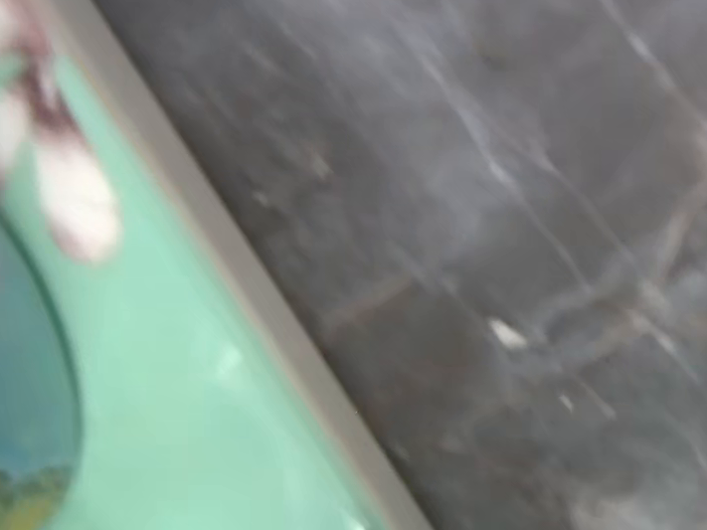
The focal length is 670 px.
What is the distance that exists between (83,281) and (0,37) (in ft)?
0.105

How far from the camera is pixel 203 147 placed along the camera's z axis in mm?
97

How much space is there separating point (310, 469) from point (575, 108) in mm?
64

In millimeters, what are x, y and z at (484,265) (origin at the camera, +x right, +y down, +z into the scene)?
(17, 0, 84)

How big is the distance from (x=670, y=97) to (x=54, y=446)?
10.0cm

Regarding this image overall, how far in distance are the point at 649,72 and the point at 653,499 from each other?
54mm

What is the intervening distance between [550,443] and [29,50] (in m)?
0.084

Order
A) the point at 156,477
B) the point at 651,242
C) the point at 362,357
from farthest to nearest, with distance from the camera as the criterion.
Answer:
the point at 156,477 → the point at 362,357 → the point at 651,242

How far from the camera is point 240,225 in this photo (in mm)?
99

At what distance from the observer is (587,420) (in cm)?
8.5

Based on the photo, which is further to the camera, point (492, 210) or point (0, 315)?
point (0, 315)

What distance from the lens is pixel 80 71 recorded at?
9.2cm

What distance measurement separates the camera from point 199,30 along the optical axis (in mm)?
91

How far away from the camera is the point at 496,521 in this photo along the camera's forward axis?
9.8cm

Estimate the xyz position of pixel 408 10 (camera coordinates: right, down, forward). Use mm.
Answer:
(7, -27, 77)

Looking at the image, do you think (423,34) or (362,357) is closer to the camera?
(423,34)

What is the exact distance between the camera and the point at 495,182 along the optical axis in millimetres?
80

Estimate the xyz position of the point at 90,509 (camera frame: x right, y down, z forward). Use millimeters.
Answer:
(-39, 37, 127)

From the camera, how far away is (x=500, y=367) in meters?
0.088

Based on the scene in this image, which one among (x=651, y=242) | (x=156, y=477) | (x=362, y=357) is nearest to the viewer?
(x=651, y=242)

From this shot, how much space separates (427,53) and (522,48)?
0.45 inches

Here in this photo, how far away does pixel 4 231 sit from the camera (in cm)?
11.2
